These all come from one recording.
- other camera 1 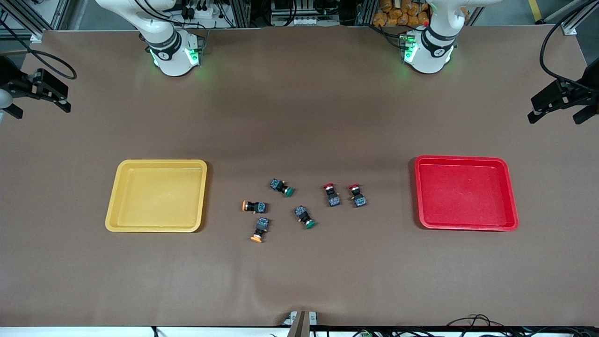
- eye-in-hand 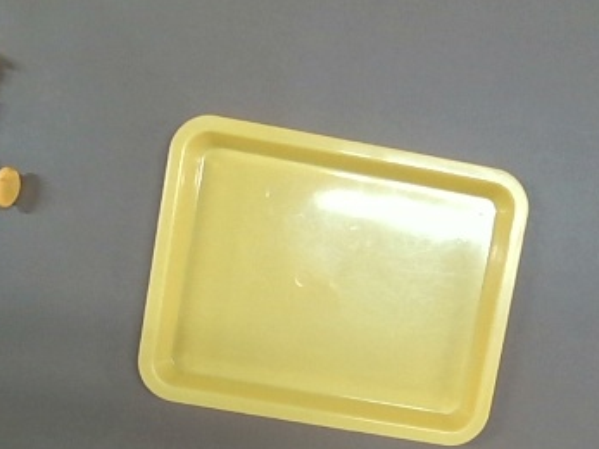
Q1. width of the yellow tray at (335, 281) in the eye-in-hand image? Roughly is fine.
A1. 33 cm.

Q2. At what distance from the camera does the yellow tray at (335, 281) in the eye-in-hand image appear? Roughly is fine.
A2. 64 cm.

